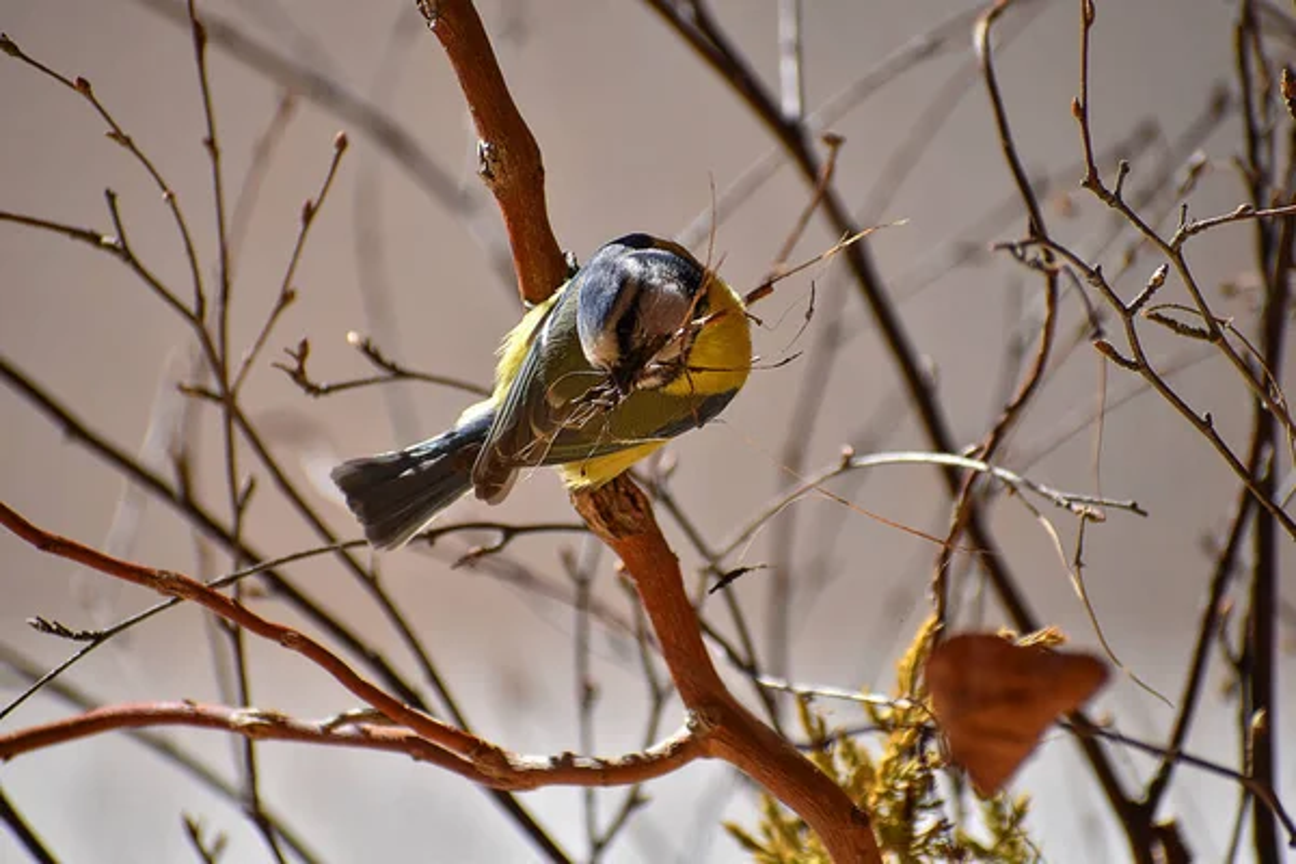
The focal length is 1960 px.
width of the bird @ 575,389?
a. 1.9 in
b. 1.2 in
a

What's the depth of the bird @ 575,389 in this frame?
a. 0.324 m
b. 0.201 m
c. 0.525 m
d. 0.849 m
c

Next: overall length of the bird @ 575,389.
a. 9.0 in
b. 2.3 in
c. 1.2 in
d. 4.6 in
d

